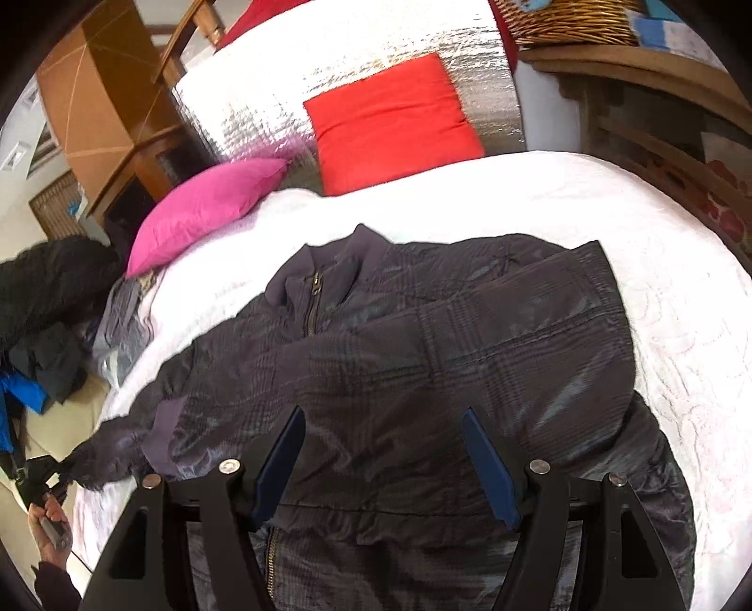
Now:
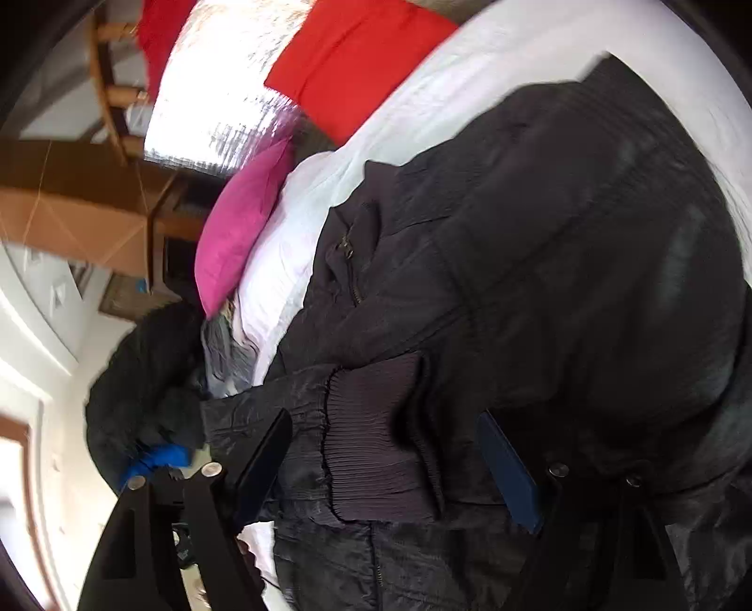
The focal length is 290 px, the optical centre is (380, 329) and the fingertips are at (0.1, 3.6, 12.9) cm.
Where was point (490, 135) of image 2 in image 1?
[484, 256]
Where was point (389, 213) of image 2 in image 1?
[370, 274]
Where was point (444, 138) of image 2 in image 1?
[442, 241]
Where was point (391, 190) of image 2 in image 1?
[379, 257]
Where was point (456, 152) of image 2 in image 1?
[450, 255]
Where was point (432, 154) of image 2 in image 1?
[428, 247]
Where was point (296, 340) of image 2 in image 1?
[220, 343]
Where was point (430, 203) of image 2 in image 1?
[415, 283]
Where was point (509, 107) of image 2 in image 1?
[507, 243]
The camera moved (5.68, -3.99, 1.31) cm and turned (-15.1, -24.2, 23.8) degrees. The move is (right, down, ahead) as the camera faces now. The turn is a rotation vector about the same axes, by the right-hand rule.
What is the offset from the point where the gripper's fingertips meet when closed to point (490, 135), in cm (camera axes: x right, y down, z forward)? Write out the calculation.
Same point in image 1: (484, 256)
Lens distortion: too large to triangulate
Depth ≈ 14.0 cm
Right of the camera ≈ 6.8 cm
Down from the camera ≈ -12.0 cm
Offset = (right, down, depth) − fingertips = (6.8, -12.0, 14.0) − (0.1, 3.6, 12.9) = (6.7, -15.6, 1.1) cm
If I closed now, would that point be between the fingertips? no
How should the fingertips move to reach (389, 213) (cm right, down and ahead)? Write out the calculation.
Same point in image 1: (370, 274)
Lens distortion: small
With the camera's turn undone = (370, 274) rotated by (15.1, 24.2, -23.8) degrees = (457, 166)
Shift in x = 457 − 389 = 68 px
Pixels from centre = 457 − 380 = 77 px
Depth = (focal length × move right − pixels from centre × move ahead) ÷ shift = (290 × 5.68 − 77 × 1.31) ÷ 68 = (1647.2 − 100.87) ÷ 68 = 1546.33 ÷ 68 = 22.7 cm
Right of the camera ≈ 0.7 cm
Down from the camera ≈ -9.7 cm
Offset = (right, down, depth) − fingertips = (0.7, -9.7, 22.7) − (0.1, 3.6, 12.9) = (0.6, -13.3, 9.8) cm
If I closed now, would that point be between the fingertips? no
